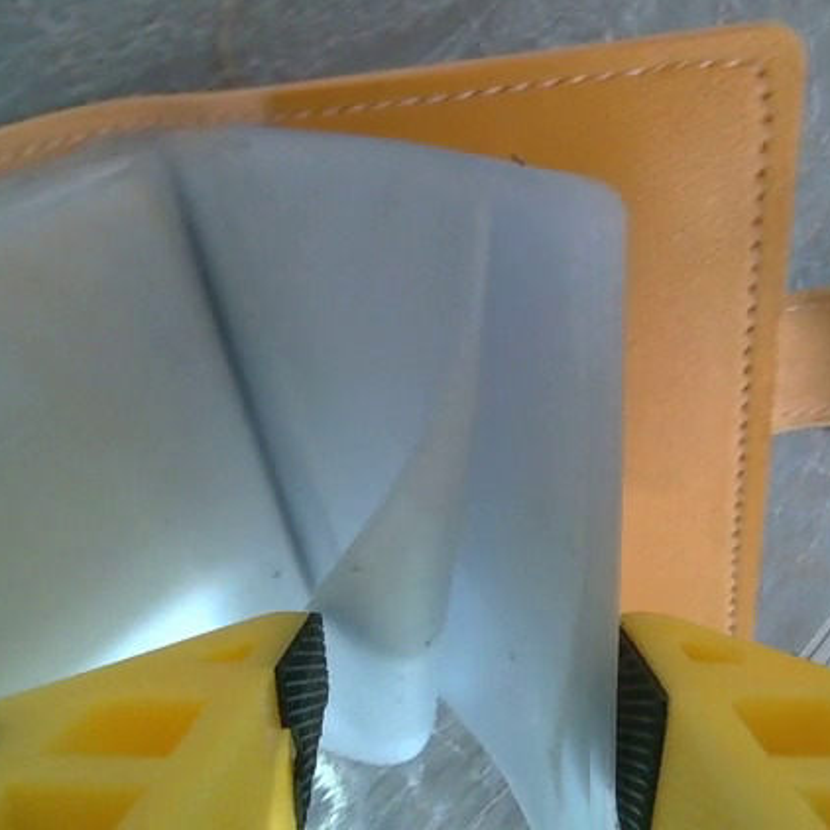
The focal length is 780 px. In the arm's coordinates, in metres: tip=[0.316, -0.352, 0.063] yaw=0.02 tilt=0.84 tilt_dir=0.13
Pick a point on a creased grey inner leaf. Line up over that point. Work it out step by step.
Creased grey inner leaf: at (329, 380)
Spot straight below the gripper: (269, 522)
Error right in the image: about 0.004 m
Error up in the image: about 0.026 m
Image right, in the arm's axes = (cos(yaw), sin(yaw)) = (cos(0.02), sin(0.02)) = (1.000, 0.020)
Image up, in the arm's axes = (-sin(yaw), cos(yaw)) = (-0.020, 1.000)
Move = error right * image right + error up * image up = 0.004 * (1.000, 0.020) + 0.026 * (-0.020, 1.000) = (0.003, 0.026) m
New position = tip + move = (0.316, -0.352) + (0.003, 0.026) = (0.319, -0.326) m
Length of the move = sqrt(0.003^2 + 0.026^2) = 0.026 m
Lined up to begin with (within 0.02 m)? 0.026 >= 0.02, so no
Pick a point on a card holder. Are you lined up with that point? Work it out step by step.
Card holder: at (701, 278)
Spot straight below the gripper: (269, 522)
Error right in the image: about 0.033 m
Error up in the image: about 0.040 m
Image right, in the arm's axes = (cos(yaw), sin(yaw)) = (cos(0.02), sin(0.02)) = (1.000, 0.020)
Image up, in the arm's axes = (-sin(yaw), cos(yaw)) = (-0.020, 1.000)
Move = error right * image right + error up * image up = 0.033 * (1.000, 0.020) + 0.040 * (-0.020, 1.000) = (0.032, 0.041) m
New position = tip + move = (0.316, -0.352) + (0.032, 0.041) = (0.348, -0.311) m
Length of the move = sqrt(0.032^2 + 0.041^2) = 0.052 m
Lined up (within 0.02 m)? 0.052 >= 0.02, so no
